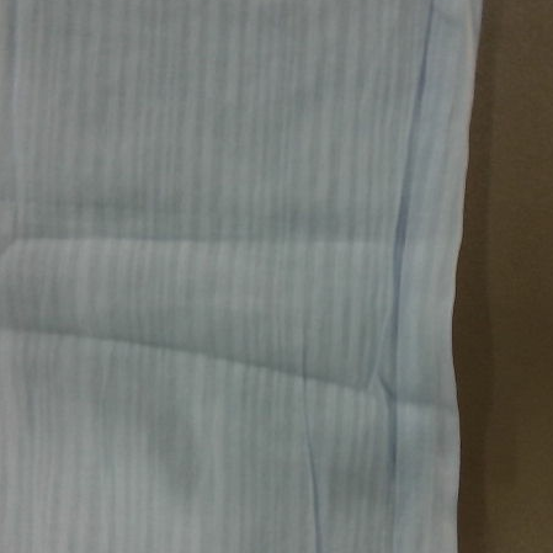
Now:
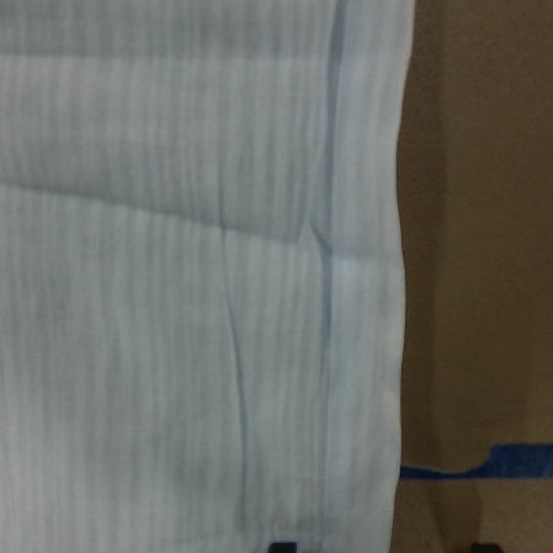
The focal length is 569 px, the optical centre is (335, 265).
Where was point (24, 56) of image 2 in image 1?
[151, 241]
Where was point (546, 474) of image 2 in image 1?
out of view
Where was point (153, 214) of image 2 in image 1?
[247, 367]
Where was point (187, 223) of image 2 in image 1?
[276, 374]
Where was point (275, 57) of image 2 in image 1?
[350, 242]
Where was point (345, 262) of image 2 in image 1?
[408, 408]
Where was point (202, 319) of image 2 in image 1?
[285, 456]
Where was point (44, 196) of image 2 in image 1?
[160, 352]
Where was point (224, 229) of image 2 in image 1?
[306, 379]
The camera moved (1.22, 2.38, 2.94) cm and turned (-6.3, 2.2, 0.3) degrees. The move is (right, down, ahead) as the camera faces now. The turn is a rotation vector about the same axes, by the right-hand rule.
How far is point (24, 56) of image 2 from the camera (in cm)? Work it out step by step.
Match in image 1: (151, 241)
Lens distortion: small
Corrected for the turn = (151, 241) rotated by (6.3, -2.2, -0.3) degrees = (124, 178)
Disparity in y = 178 - 56 = 122 px
Pixels from centre = 178 - 265 = -87 px
Depth = (focal length · move down - pixels from centre · move ahead) / disparity = (569 · 2.38 - (-87) · 2.94) / 122 = (1354.22 - (-255.78)) / 122 = 1610 / 122 = 13.2 cm
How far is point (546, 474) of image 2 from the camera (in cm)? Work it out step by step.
Match in image 1: out of view, so can't triangulate
Depth by eye ≈ 15.5 cm
